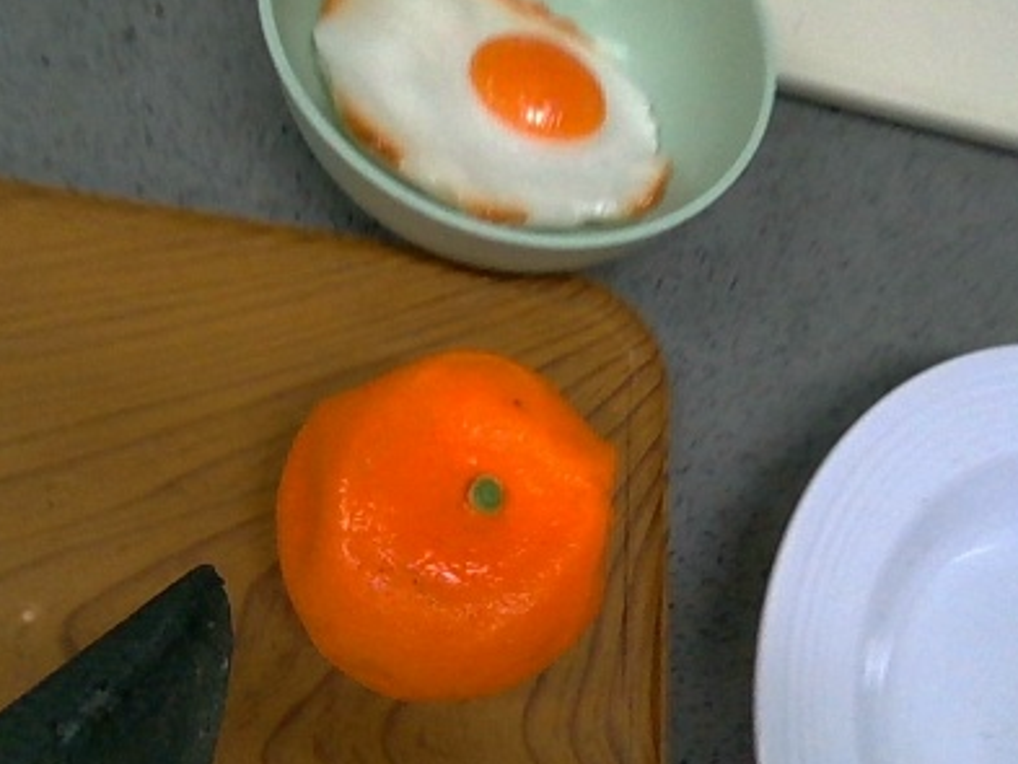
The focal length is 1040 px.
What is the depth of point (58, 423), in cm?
23.9
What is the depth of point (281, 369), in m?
0.257
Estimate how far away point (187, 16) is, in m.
0.297
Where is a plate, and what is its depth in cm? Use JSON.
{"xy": [951, 666], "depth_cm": 28.9}
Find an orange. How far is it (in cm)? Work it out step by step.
Pixel: (446, 527)
Edge pixels: (448, 353), (448, 700)
Size in pixels = 700 - 353 = 347 px
Real size ≈ 6.9 cm
Depth = focal length × real size / size in pixels = 1040 × 6.9 / 347 = 20.7 cm
